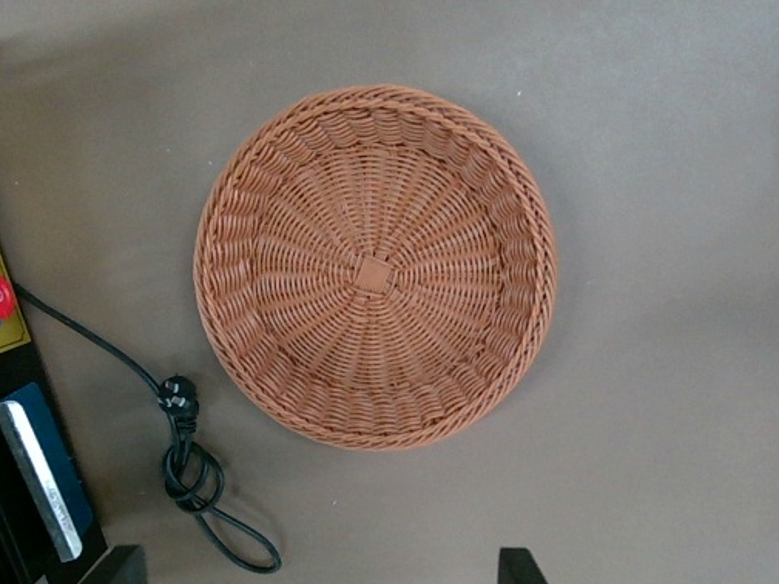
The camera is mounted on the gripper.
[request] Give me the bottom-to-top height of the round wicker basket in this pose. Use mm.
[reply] About 60 millimeters
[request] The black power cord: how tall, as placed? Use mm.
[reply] About 27 millimeters
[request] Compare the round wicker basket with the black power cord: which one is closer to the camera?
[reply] The round wicker basket
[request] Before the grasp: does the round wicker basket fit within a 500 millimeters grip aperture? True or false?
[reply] True
